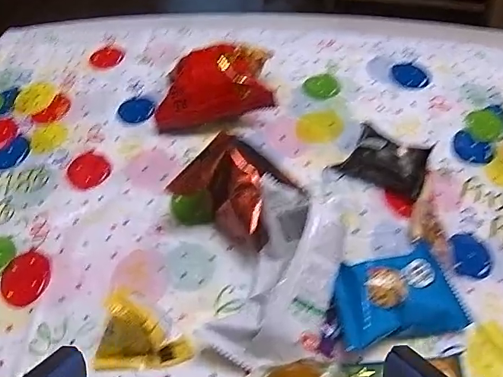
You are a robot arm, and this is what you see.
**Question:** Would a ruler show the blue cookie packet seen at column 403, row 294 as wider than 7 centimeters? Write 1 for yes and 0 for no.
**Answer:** 0

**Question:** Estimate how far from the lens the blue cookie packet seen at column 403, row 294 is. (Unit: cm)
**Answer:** About 33.7 centimeters.

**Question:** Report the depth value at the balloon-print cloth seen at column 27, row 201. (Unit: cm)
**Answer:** About 44.1 centimeters.

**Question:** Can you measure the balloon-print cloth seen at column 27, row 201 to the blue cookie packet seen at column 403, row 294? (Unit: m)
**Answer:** About 0.297 meters.

